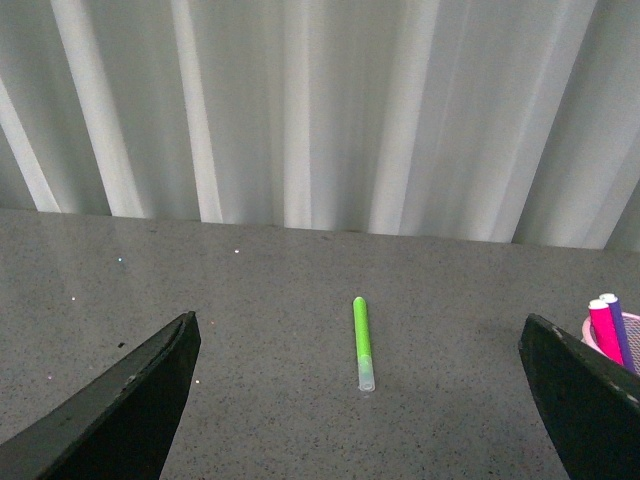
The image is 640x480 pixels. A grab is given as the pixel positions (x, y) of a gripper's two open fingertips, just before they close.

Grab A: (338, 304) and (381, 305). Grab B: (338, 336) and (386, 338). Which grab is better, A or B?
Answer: B

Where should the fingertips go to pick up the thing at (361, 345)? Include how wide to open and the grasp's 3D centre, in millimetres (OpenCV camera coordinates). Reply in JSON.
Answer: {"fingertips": [[345, 338], [378, 339]], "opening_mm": 38, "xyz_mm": [49, 108, 463]}

